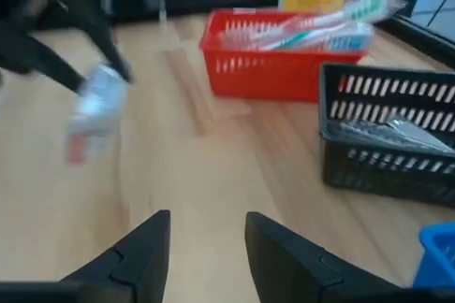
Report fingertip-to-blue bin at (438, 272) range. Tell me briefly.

Close to 9.9 centimeters.

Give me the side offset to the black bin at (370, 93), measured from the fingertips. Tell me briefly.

14.8 centimeters to the right, approximately.

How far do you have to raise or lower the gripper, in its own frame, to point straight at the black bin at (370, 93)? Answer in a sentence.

Offset is 2.7 centimeters up.

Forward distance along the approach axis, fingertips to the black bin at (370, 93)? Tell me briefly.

About 17.2 centimeters, forward only.

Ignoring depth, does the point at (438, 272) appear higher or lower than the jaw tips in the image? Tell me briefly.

In the image, the point at (438, 272) appears lower than the jaw tips.

